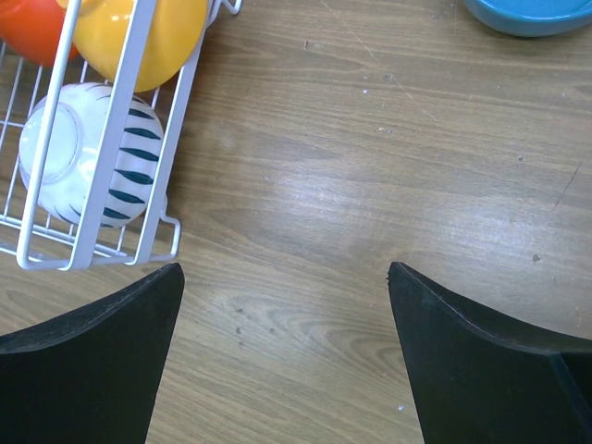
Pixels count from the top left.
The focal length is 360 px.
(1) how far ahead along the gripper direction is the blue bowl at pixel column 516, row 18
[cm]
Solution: 14.9 cm.
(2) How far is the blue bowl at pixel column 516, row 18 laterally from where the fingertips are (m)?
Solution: Right by 0.137 m.
